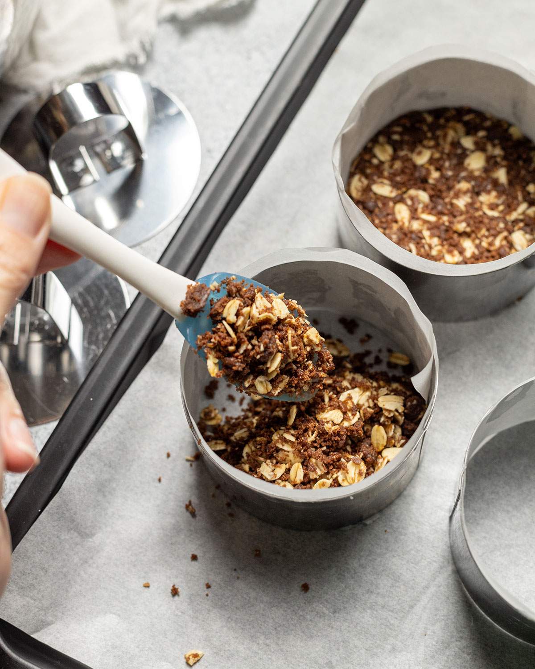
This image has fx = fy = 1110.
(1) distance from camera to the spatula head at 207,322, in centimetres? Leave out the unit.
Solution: 39.7
